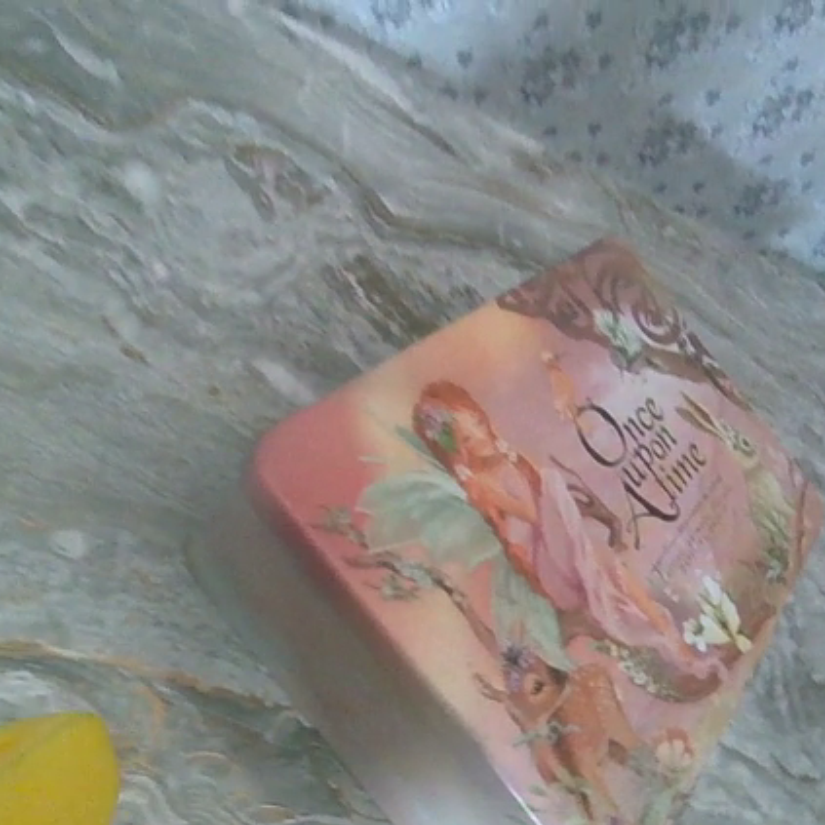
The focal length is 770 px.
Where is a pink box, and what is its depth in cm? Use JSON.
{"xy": [513, 560], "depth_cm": 25.5}
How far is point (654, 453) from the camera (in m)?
0.32
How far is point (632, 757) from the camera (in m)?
0.25
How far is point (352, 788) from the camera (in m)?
0.28
